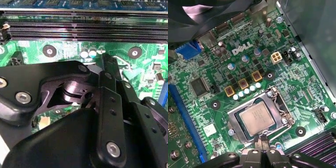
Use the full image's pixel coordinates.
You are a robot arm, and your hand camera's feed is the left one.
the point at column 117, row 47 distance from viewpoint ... 150 mm.
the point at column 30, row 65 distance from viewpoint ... 90 mm.
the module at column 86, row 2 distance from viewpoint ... 109 mm.
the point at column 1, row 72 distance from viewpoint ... 77 mm.
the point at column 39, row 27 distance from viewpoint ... 136 mm.
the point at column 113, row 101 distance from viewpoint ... 92 mm.
